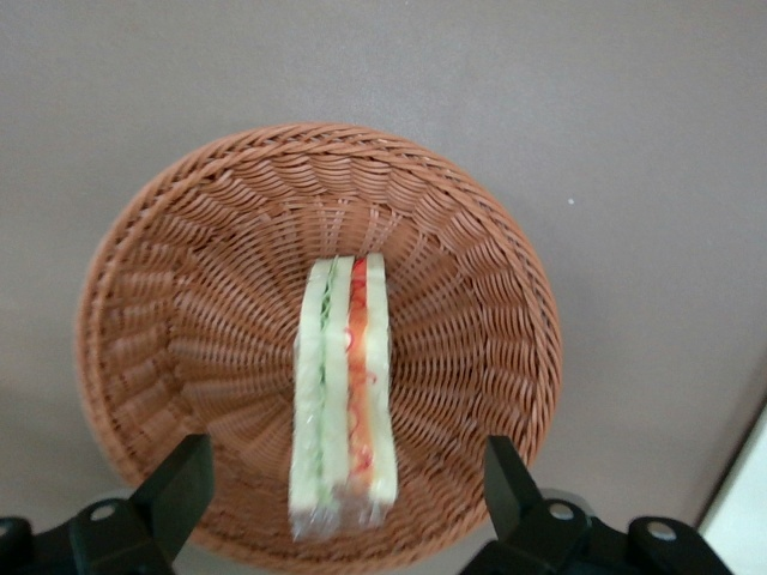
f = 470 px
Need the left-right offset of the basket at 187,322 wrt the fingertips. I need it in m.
Left: 0.124 meters
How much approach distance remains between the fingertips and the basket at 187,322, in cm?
16.0 centimeters
